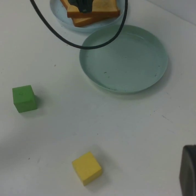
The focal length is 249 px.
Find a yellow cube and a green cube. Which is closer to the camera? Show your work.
Yellow cube: pixel (87, 167), depth ~ 39.0 cm
Green cube: pixel (24, 98), depth ~ 45.4 cm
Depths: 39.0 < 45.4
Closer to the camera: yellow cube
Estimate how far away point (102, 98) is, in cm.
49.7
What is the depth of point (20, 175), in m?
0.42
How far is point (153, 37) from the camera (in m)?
0.56
